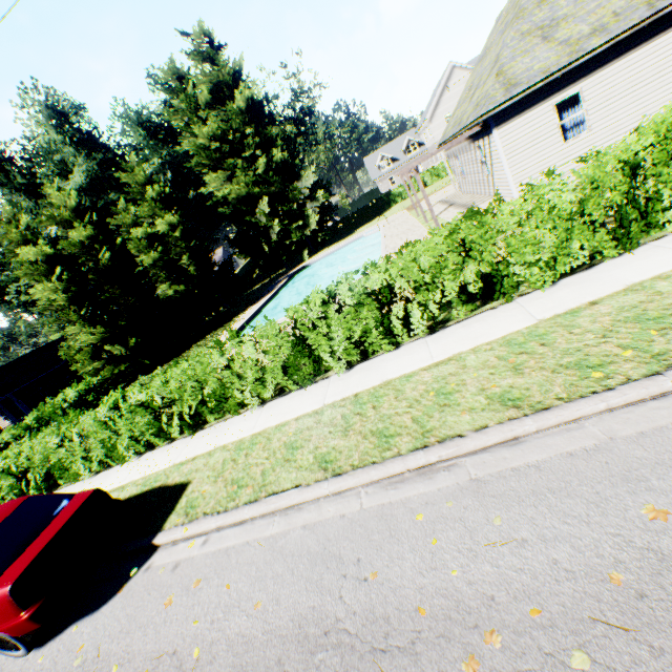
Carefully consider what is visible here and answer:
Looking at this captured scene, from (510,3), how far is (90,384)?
1266 inches

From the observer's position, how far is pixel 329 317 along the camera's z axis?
22.9ft

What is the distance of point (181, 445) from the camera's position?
27.7 ft

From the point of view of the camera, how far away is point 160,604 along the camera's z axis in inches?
171

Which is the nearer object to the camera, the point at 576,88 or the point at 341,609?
the point at 341,609

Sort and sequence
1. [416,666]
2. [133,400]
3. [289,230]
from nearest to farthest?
[416,666] → [133,400] → [289,230]

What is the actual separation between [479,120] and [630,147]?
28.5 feet

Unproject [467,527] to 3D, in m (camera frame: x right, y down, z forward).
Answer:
(1.26, 1.84, 3.22)

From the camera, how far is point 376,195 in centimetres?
7925

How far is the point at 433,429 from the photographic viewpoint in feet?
14.5

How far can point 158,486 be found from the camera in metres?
7.07

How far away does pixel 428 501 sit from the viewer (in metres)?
3.68

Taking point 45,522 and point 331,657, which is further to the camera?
point 45,522

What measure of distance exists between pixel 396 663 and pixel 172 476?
6.05 meters

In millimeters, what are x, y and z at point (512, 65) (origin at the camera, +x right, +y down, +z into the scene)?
(6796, -10385, 12906)

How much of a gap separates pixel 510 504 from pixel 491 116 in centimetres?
1418

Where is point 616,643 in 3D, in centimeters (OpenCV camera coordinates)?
(177, 194, 212)

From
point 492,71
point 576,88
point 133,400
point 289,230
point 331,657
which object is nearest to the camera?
point 331,657

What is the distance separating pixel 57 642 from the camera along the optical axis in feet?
15.4

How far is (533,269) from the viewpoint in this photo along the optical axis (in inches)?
239

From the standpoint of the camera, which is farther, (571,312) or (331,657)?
(571,312)

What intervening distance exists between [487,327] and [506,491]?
3.32 m

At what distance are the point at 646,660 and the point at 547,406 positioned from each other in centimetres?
222
